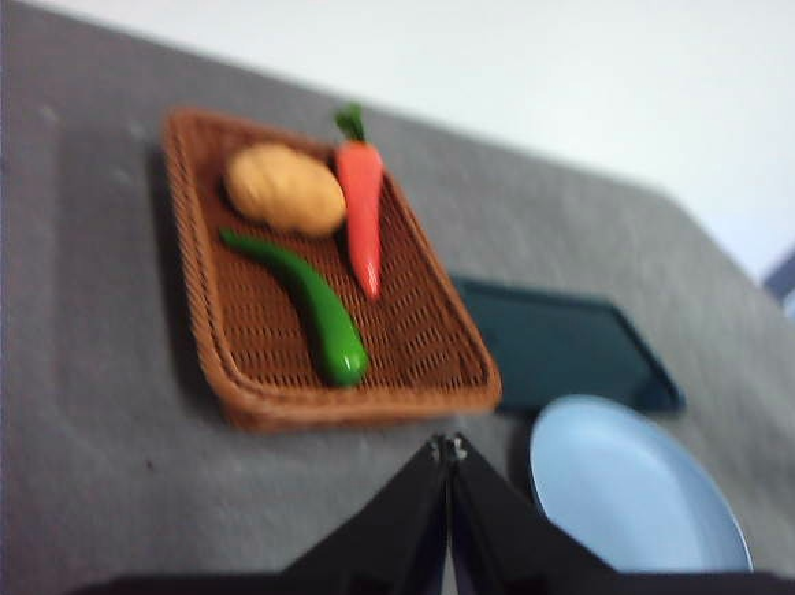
Please compare the brown wicker basket and the yellow-orange fruit and say which is nearer to the camera.
the brown wicker basket
What's the span of the yellow-orange fruit along its longest direction, in inches? No need to be exact. Write numbers in words.
four inches
Work out how far the pepper is from the camera's viewpoint. Use inches. No need to be exact. Write numbers in words.
seventeen inches
teleop here, will the yellow-orange fruit fit between the pads at 5.5 inches open?
yes
